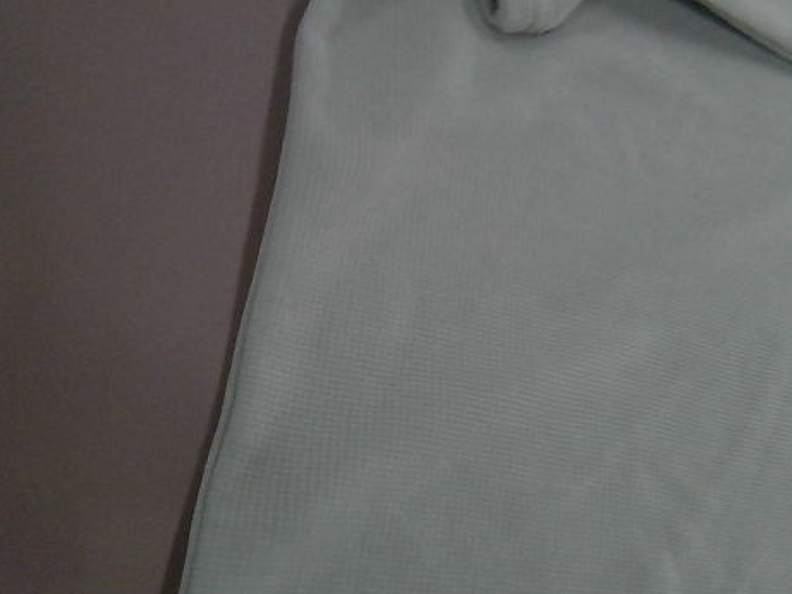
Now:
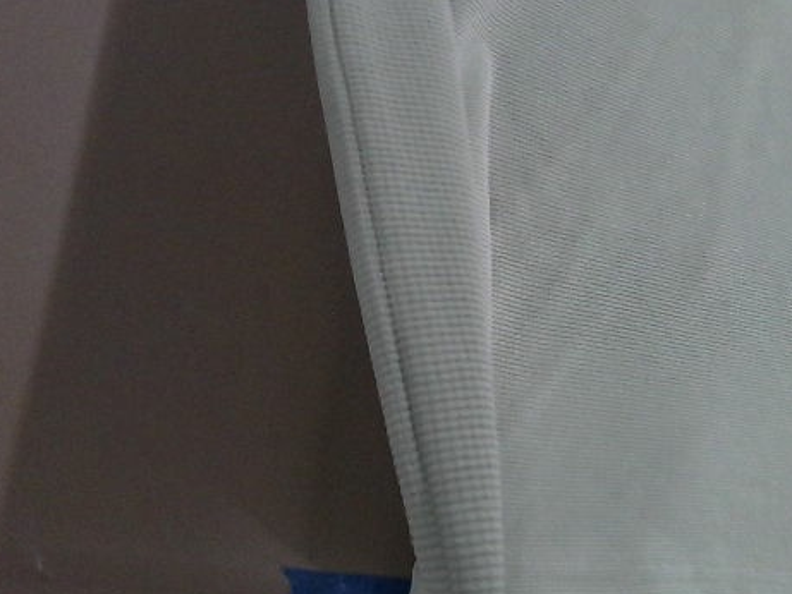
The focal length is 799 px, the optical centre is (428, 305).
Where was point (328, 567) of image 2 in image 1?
out of view
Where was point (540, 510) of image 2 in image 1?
out of view
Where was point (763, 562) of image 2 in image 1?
out of view
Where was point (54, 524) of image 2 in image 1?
out of view
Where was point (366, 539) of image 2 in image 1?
out of view
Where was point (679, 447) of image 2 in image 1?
out of view
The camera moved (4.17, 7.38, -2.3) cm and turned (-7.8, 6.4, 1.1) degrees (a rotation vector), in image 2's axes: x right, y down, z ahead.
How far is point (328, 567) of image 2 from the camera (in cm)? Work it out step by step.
Match in image 1: out of view, so can't triangulate
Estimated depth ≈ 25.9 cm
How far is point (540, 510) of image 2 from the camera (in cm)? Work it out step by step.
Match in image 1: out of view, so can't triangulate
Estimated depth ≈ 29.9 cm
